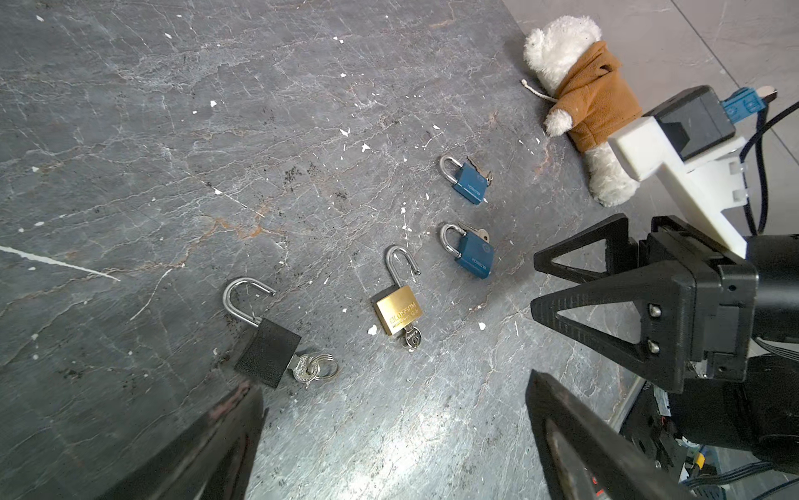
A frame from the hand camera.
Operator: Hey, can you tell me whether the blue padlock @ (472,254) is to the left of the gripper?
A: No
B: Yes
Robot: A: No
Operator: Would the gripper fingertips be able to reach the brass padlock @ (398,308) by moving at most 200 mm in a straight line?
A: Yes
B: No
Robot: A: Yes
Operator: Does pushing the gripper 90 mm ahead make its fingertips undershoot the blue padlock @ (472,254)?
A: Yes
B: No
Robot: A: Yes
